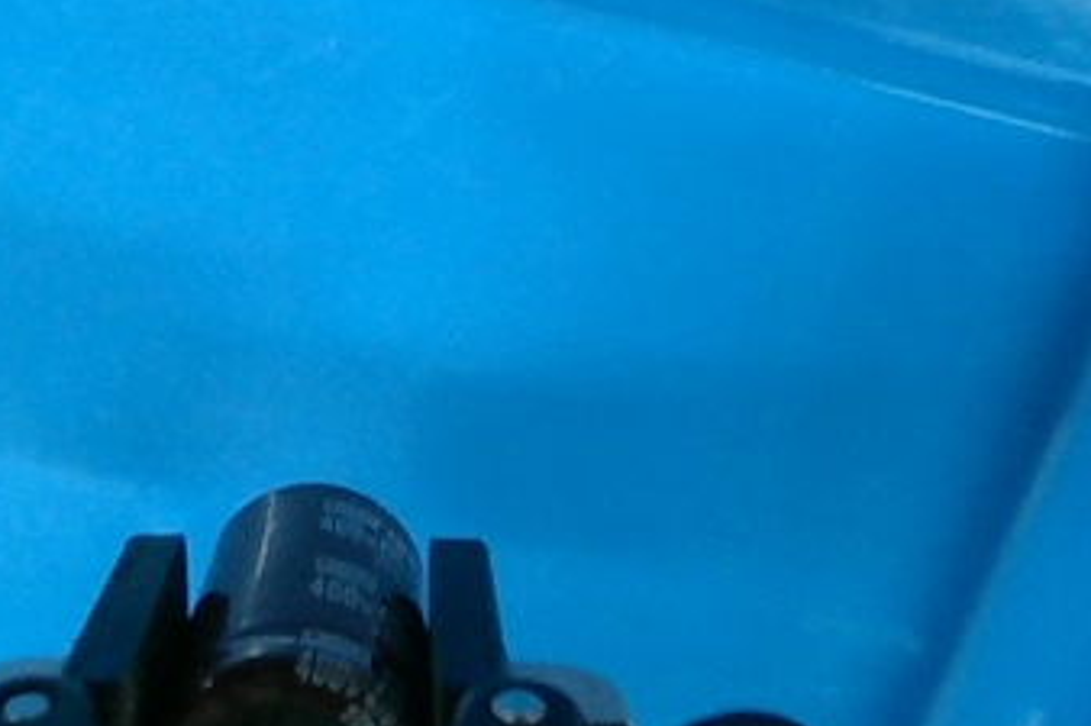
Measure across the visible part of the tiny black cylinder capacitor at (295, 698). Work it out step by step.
Physical span ~ 2.4 cm
Endpoints: (188, 698), (427, 698)
Span in pixels = 427 - 188 = 239 px
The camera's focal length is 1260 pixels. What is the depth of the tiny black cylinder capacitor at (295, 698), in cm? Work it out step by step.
Distance = focal length * physical span / span in pixels = 1260 * 2.4 / 239 = 12.7 cm
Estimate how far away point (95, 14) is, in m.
0.199
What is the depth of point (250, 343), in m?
0.214
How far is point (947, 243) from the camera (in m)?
0.198
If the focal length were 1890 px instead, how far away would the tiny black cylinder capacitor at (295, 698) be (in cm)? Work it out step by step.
Distance = focal length * physical span / span in pixels = 1890 * 2.4 / 239 = 19.0 cm
